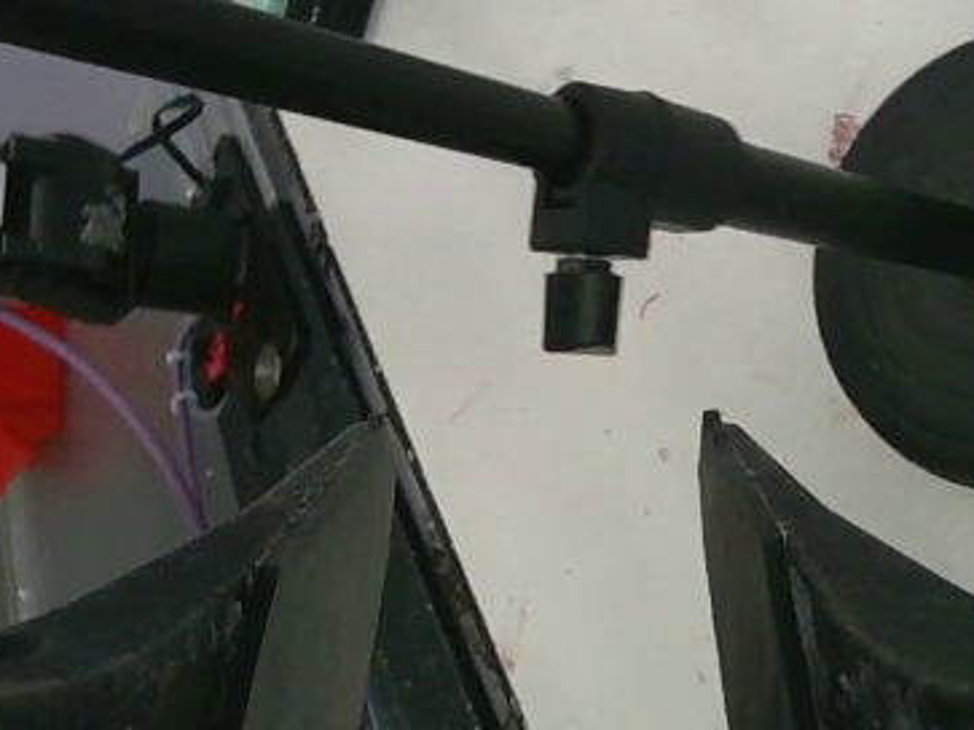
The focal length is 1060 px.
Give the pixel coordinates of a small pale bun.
The camera can't see the small pale bun from here.
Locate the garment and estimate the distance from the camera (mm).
I don't see the garment anywhere in the frame.
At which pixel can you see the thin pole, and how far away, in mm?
261,60, 136 millimeters
